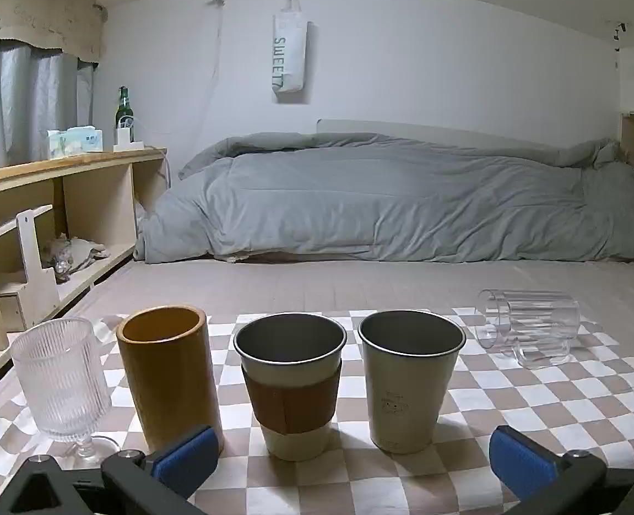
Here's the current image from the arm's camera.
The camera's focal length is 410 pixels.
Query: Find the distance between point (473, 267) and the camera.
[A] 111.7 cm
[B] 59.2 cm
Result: A
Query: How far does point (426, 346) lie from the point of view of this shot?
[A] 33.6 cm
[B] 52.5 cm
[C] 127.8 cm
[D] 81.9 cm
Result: A
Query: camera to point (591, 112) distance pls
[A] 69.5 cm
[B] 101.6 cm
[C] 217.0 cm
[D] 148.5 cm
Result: D
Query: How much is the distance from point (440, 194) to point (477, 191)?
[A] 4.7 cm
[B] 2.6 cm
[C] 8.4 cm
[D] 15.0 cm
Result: D
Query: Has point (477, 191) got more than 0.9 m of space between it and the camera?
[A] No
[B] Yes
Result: B
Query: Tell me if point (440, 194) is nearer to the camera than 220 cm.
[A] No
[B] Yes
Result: B
